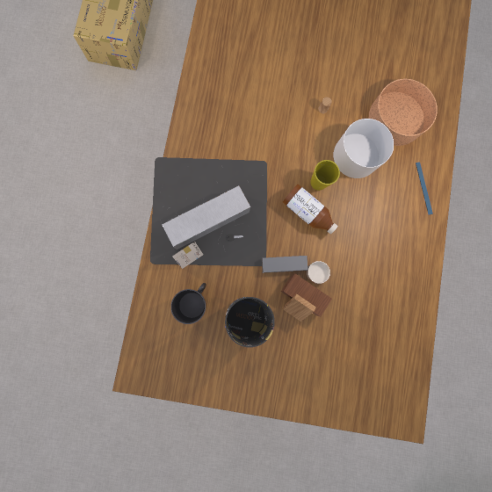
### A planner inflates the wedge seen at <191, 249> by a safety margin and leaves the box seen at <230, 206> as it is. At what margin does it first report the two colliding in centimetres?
1.3 centimetres

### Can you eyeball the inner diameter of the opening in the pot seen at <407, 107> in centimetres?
16.4 centimetres

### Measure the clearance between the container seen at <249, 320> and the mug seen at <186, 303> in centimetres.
5.2 centimetres

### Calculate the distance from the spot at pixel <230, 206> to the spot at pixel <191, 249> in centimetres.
15.3 centimetres

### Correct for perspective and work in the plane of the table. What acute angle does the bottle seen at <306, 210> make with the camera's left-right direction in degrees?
40°

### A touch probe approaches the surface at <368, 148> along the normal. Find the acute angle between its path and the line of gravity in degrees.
0°

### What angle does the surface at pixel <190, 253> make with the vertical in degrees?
28°

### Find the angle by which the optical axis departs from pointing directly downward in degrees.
8°

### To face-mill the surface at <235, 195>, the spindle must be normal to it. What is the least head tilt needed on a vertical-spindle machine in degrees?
0°

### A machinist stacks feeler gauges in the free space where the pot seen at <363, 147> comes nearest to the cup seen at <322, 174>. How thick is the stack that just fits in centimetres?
3.7 centimetres

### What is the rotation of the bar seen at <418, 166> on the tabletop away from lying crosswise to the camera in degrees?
79°

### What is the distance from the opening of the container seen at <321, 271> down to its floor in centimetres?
1.9 centimetres

